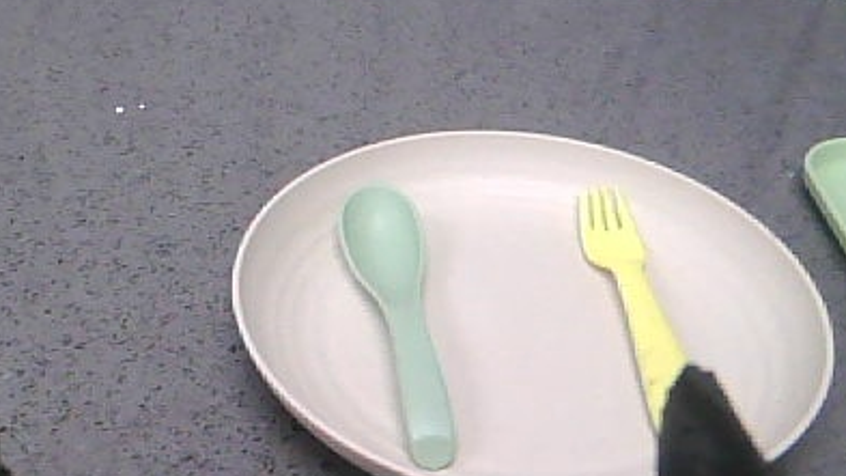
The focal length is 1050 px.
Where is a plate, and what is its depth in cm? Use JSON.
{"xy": [556, 436], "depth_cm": 37.9}
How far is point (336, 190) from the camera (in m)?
0.462
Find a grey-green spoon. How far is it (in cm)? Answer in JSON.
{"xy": [377, 225], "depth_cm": 44.3}
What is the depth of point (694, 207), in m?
0.459
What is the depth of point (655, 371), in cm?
39.1
